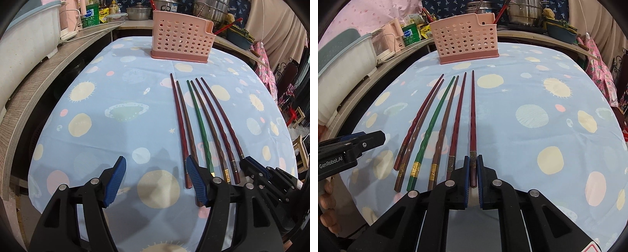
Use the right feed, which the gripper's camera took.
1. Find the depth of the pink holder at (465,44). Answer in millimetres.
Around 279 mm
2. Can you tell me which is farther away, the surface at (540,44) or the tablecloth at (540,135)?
The surface at (540,44)
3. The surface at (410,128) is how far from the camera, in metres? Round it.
Around 0.18 m
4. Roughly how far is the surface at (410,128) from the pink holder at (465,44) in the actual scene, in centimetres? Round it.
Around 27 cm
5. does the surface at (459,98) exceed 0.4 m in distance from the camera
Nope
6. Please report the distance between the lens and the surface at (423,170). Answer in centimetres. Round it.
Around 13 cm
